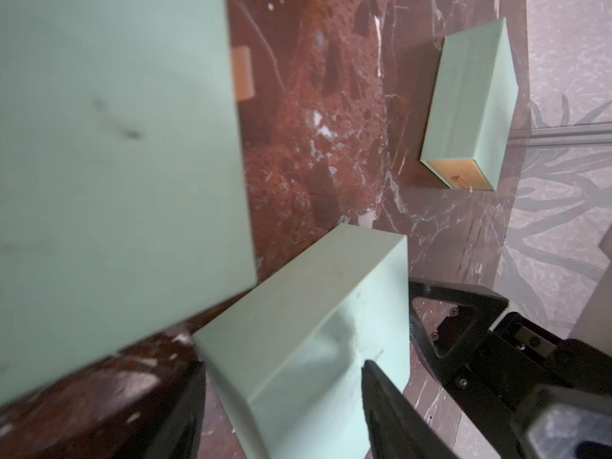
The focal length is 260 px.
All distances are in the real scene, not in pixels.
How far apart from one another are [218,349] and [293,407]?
1.14 inches

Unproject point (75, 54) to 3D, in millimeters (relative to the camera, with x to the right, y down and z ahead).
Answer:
(-31, -22, 32)

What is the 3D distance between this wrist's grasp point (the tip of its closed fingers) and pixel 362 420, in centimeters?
4.8

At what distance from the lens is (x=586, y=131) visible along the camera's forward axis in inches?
23.35

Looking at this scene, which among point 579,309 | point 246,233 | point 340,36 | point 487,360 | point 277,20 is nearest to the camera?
point 246,233

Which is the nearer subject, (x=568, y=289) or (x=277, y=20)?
(x=277, y=20)

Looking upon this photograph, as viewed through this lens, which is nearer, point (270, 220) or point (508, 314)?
point (270, 220)

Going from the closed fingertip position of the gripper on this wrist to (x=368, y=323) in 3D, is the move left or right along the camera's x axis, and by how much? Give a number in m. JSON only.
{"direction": "right", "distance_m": 0.034}

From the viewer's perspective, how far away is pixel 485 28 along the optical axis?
0.623 feet

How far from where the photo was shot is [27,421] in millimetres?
59

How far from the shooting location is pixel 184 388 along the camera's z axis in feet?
0.249

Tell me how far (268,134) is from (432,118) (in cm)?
15.8

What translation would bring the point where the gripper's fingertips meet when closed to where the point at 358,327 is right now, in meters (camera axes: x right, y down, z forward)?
(0.029, -0.015, 0.007)

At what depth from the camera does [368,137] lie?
5.99 inches

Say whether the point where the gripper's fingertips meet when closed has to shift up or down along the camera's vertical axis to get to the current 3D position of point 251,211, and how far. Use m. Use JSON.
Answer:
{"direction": "up", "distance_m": 0.057}

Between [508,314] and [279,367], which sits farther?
[508,314]

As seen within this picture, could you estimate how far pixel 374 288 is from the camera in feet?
0.348

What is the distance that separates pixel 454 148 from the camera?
19.3cm

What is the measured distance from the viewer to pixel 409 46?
6.71 inches

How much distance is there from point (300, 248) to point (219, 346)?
0.186ft

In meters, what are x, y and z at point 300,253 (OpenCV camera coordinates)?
(-0.003, 0.011, 0.122)

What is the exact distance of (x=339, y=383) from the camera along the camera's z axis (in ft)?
0.321

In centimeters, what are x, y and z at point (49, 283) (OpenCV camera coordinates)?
(-3.7, 0.7, 3.3)

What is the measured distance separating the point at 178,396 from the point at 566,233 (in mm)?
771

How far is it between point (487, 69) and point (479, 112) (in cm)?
2.8

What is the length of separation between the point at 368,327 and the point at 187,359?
0.070 metres

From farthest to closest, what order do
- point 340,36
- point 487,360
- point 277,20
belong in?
point 487,360 > point 340,36 > point 277,20
